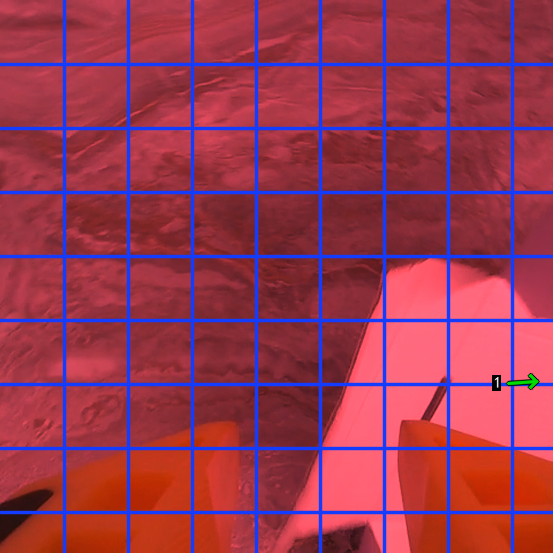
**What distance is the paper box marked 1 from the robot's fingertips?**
16.5 cm, roughly.

